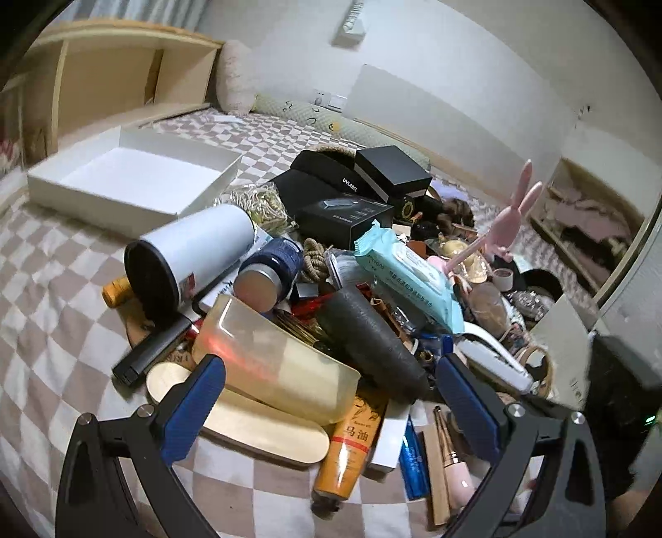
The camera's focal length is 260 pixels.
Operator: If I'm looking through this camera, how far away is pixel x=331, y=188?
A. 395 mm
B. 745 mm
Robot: A. 395 mm
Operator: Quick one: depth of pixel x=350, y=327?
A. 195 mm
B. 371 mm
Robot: A. 195 mm
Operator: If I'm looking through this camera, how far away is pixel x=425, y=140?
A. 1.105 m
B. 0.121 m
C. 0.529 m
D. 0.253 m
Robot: A. 1.105 m
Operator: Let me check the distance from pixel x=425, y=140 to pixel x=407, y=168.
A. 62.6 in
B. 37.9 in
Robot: B. 37.9 in
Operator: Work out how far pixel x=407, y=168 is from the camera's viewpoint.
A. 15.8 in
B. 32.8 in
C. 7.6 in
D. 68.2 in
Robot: A. 15.8 in
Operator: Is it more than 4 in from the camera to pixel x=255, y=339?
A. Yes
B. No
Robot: A. Yes
